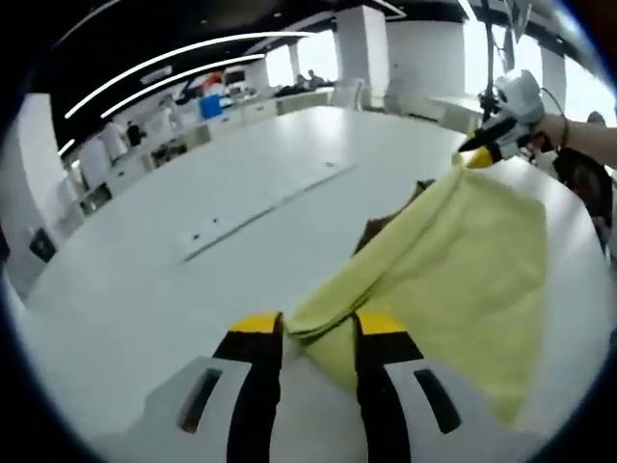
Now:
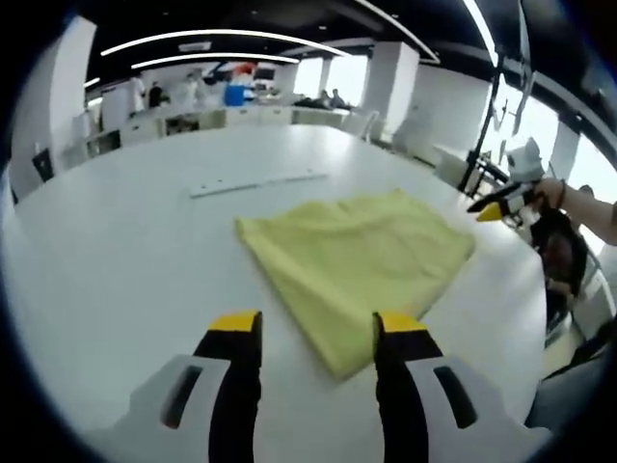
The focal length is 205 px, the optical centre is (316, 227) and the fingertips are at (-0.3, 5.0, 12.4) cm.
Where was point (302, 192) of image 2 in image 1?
[332, 198]
